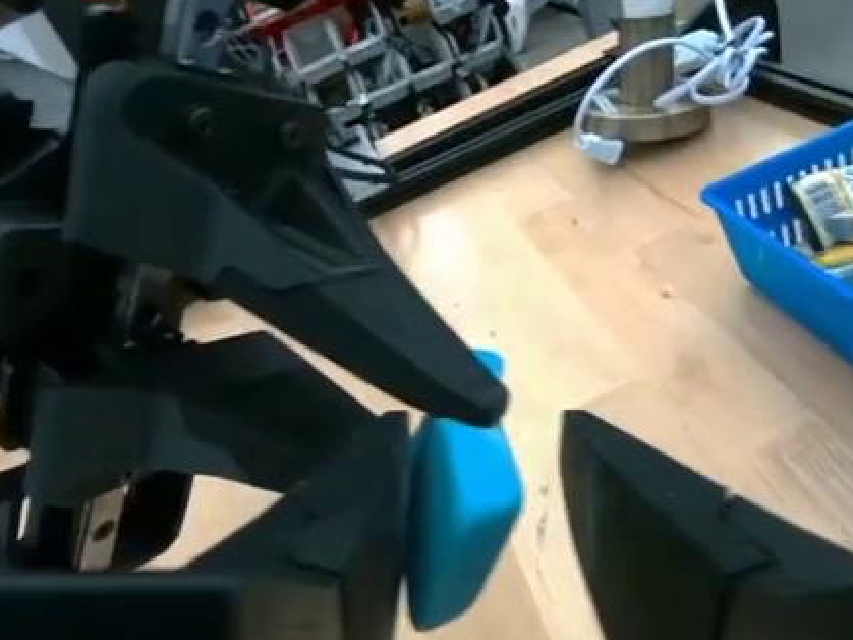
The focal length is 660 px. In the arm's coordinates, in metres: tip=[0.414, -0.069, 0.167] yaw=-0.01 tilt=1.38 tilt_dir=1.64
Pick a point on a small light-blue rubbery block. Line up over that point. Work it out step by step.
Small light-blue rubbery block: pixel (459, 504)
Where the gripper would land: (484, 437)
Error right in the picture ≈ -0.002 m
Error up in the picture ≈ -0.022 m
Picture right, in the arm's axes = (cos(yaw), sin(yaw)) = (cos(-0.01), sin(-0.01)) = (1.000, -0.010)
Picture up, in the arm's axes = (-sin(yaw), cos(yaw)) = (0.010, 1.000)
Move = error right * picture right + error up * picture up = -0.002 * (1.000, -0.010) + (-0.022) * (0.010, 1.000) = (-0.002, -0.022) m
Target = tip + move = (0.414, -0.069) + (-0.002, -0.022) = (0.412, -0.091) m
Distance to move = sqrt((-0.002)^2 + (-0.022)^2) = 0.022 m
Lined up already (within 0.02 m)? 0.022 >= 0.02, so no
